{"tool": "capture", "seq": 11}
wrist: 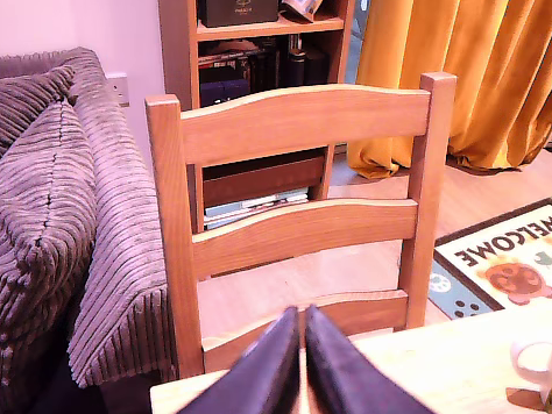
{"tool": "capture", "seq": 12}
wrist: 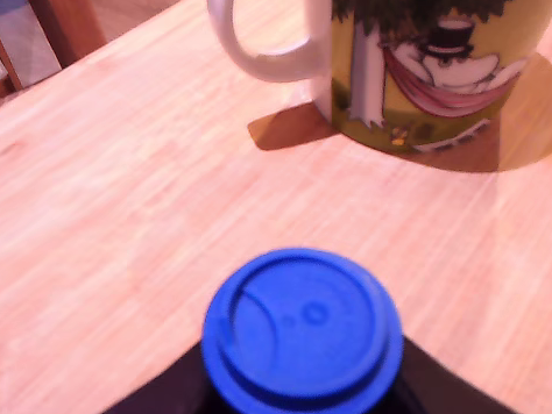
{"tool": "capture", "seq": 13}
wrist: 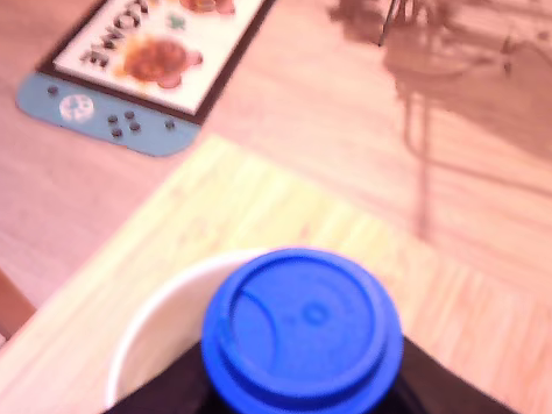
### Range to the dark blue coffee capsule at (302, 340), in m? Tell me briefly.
It's 0.09 metres away.

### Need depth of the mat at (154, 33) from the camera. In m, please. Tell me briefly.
1.39 metres or so.

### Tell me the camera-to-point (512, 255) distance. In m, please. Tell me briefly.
Looks like 1.14 metres.

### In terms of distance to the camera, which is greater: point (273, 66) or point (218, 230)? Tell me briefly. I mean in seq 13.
It's point (273, 66).

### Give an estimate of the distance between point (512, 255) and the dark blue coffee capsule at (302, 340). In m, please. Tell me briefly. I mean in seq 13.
1.16 metres

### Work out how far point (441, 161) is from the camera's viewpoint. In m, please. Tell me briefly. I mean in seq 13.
Looks like 1.26 metres.

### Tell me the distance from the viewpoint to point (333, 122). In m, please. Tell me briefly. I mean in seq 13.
Point (333, 122) sits about 1.29 metres away.

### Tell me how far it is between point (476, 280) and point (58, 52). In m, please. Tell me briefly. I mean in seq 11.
About 1.23 metres, straight-line.

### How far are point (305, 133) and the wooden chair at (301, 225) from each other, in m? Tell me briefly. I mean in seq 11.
Estimated: 0.10 metres.

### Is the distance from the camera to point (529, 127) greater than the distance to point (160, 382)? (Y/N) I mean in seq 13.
Y

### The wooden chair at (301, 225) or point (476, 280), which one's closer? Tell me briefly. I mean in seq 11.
The closer one is the wooden chair at (301, 225).

